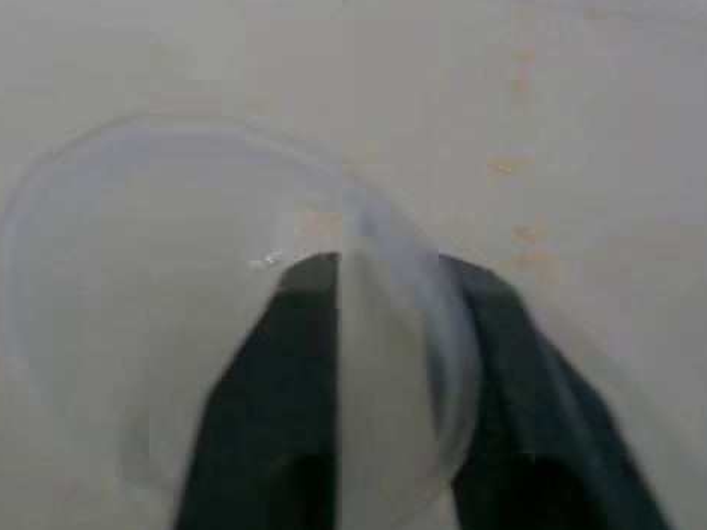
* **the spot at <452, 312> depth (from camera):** 7.6 centimetres.
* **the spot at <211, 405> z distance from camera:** 6.5 centimetres.
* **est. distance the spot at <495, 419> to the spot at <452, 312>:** 1.6 centimetres.
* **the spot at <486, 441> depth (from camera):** 6.4 centimetres.
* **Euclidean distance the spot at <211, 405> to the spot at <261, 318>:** 1.2 centimetres.
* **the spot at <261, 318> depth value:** 7.3 centimetres.
